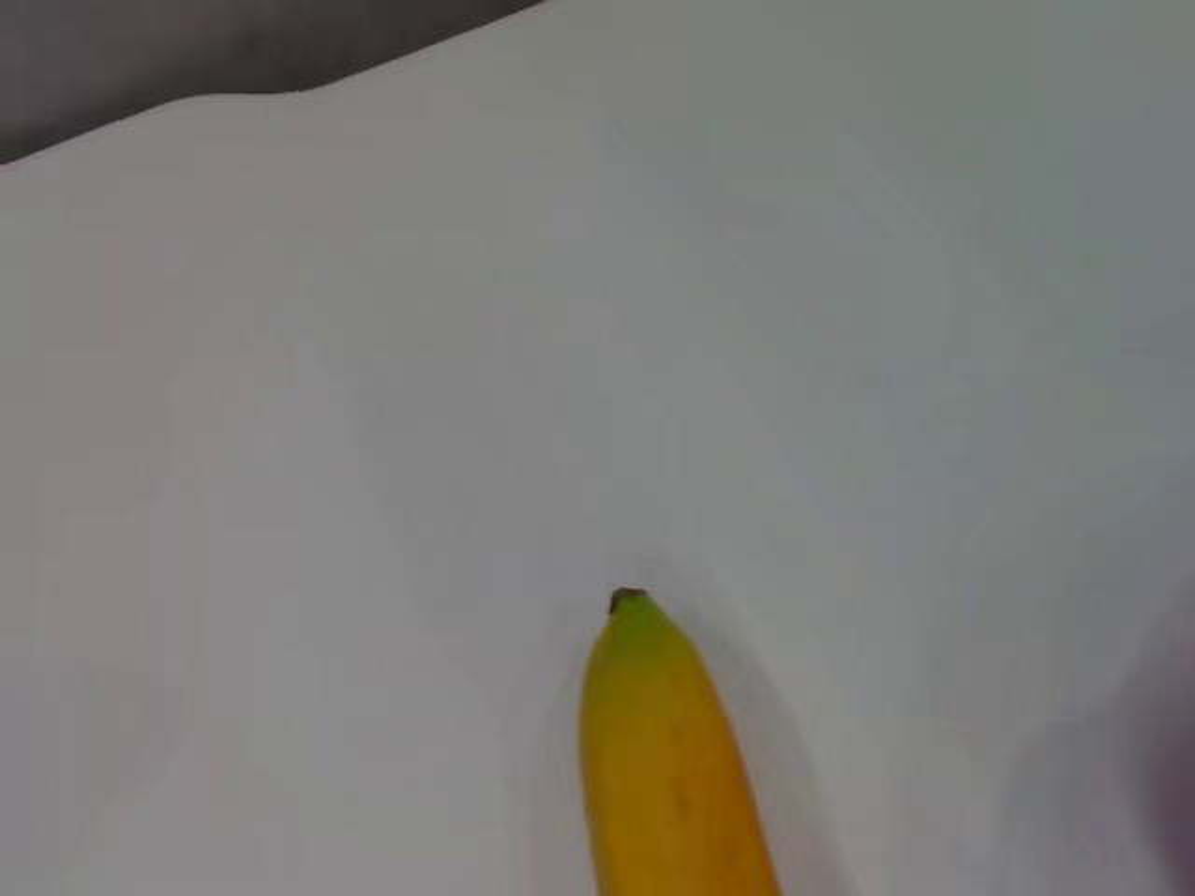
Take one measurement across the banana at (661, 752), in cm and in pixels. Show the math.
Real size ≈ 3.2 cm
Edges: (582, 775), (730, 734)
Size in pixels = √((730 - 582)² + (775 - 734)²) = 154 px
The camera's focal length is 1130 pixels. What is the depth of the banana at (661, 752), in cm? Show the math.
Depth = focal length × real size / size in pixels = 1130 × 3.2 / 154 = 23.5 cm
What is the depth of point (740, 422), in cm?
30.8
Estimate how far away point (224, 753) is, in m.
0.277
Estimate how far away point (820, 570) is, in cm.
28.0
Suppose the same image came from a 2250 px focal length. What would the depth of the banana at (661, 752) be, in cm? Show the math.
Depth = focal length × real size / size in pixels = 2250 × 3.2 / 154 = 46.8 cm
